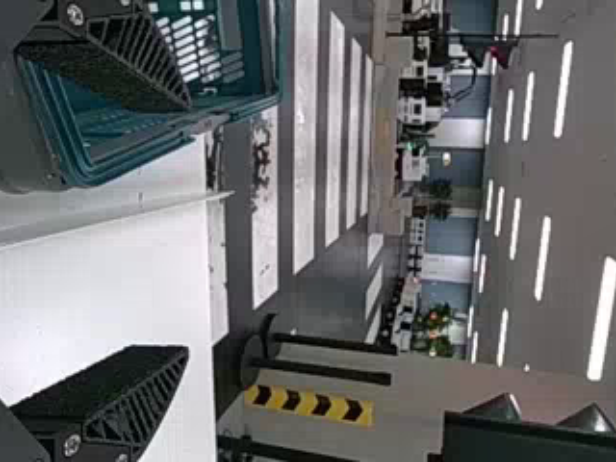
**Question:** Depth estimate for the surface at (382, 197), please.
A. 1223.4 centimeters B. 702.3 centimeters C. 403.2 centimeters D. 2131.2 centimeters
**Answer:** B

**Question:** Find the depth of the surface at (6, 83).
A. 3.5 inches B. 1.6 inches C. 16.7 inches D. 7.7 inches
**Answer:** D

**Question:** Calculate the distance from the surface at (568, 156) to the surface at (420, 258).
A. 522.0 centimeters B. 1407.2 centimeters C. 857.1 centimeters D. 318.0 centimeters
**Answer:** C

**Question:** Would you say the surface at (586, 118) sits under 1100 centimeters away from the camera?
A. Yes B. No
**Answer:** A

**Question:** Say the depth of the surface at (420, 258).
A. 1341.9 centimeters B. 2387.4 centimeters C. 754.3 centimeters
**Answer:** A

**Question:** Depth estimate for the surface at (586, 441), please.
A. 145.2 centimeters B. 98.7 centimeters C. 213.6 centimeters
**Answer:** A

